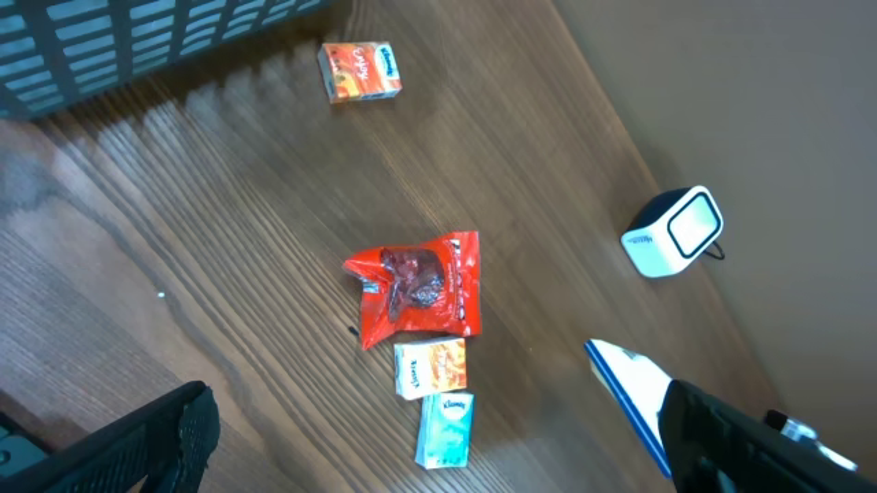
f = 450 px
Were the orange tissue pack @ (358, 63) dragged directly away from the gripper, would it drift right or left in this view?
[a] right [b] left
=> [b] left
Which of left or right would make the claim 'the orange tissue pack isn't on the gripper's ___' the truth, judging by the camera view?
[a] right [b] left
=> [a] right
